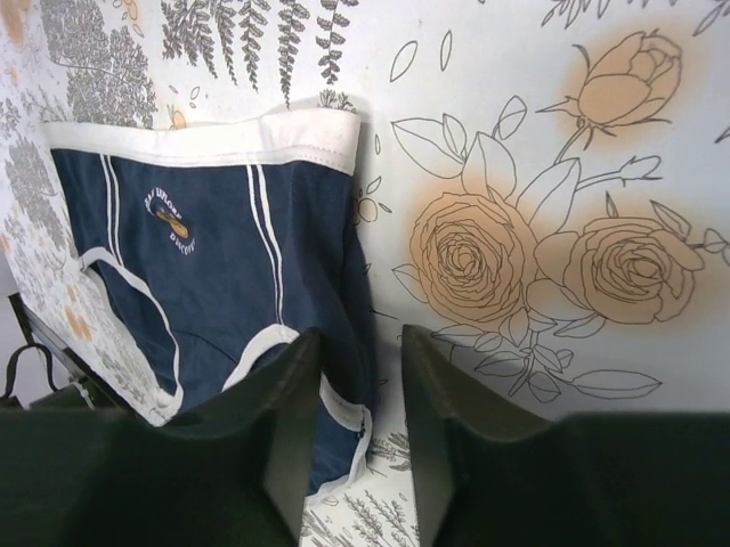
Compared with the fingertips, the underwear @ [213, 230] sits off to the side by three inches to the left.
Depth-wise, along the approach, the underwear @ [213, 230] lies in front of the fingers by three inches.
